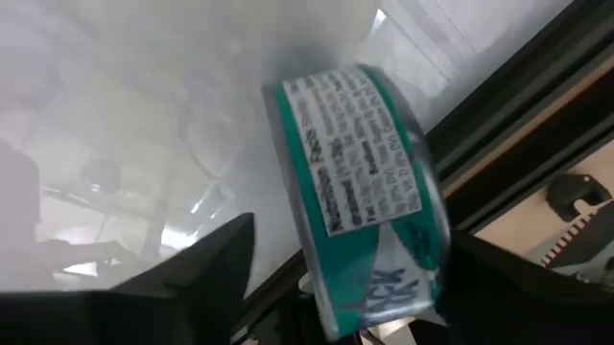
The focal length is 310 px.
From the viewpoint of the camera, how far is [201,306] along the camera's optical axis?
0.211ft

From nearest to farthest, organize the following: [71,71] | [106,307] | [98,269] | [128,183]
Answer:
[106,307], [71,71], [128,183], [98,269]

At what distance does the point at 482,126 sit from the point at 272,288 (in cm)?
16.2

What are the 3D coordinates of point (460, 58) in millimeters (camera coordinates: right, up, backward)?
(65, 50, -132)

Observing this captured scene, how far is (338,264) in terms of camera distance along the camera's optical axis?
0.226 feet

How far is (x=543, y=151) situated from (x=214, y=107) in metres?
0.171

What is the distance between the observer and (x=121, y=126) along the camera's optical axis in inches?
4.93

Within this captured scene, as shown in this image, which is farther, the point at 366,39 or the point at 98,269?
the point at 98,269

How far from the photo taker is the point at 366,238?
0.227ft

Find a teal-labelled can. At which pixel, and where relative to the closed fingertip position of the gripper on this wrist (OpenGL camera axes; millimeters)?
[369,182], offset (3, 17, 38)

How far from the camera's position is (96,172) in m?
0.137

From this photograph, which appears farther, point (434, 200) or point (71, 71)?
point (71, 71)

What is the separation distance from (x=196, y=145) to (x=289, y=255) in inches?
3.95

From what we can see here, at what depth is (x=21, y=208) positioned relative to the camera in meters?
0.142

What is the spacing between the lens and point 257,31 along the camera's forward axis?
111mm

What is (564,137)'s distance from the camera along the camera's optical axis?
162 mm

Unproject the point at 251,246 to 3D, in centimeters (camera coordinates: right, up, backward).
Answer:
(-1.8, -2.3, -10.1)

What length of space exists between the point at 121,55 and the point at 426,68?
0.119m
